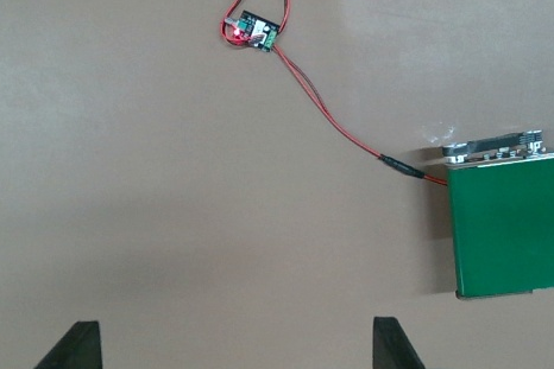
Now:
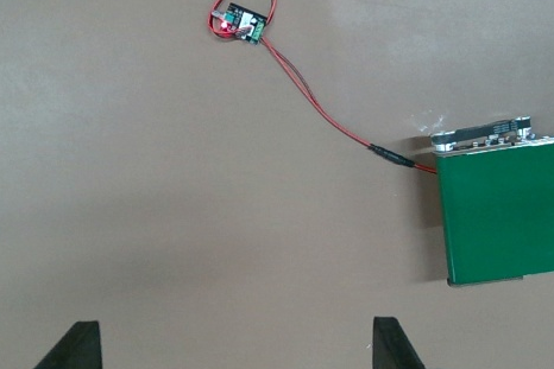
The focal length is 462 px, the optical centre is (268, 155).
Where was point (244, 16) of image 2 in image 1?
[257, 23]
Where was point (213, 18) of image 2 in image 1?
[226, 25]
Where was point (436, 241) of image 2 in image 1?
[445, 253]
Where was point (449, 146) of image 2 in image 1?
[461, 158]
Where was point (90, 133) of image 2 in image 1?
[100, 137]
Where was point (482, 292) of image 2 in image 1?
[490, 305]
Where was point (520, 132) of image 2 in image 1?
[531, 145]
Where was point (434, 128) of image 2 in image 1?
[444, 140]
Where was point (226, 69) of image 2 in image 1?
[237, 76]
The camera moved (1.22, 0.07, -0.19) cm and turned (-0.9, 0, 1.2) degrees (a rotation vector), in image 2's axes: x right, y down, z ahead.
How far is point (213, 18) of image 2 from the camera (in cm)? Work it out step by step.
Same point in image 1: (226, 25)
Lens distortion: small
With the camera's turn undone = (226, 25) rotated by (0.9, 0, -1.2) degrees = (223, 18)
Parallax in x = 223 - 213 = 10 px
Pixels from centre = 223 - 268 = -45 px
Depth = (focal length * move right - pixels from centre * move ahead) / parallax = (462 * 1.22 - (-45) * (-0.19)) / 10 = (563.64 - 8.55) / 10 = 555.09 / 10 = 55.5 cm
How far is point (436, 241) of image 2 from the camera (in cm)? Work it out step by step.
Same point in image 1: (445, 253)
Lens distortion: small
With the camera's turn undone = (445, 253) rotated by (0.9, 0, -1.2) degrees = (446, 242)
Parallax in x = 446 - 436 = 10 px
Pixels from centre = 446 - 268 = 178 px
Depth = (focal length * move right - pixels from centre * move ahead) / parallax = (462 * 1.22 - 178 * (-0.19)) / 10 = (563.64 - (-33.82)) / 10 = 597.46 / 10 = 59.7 cm
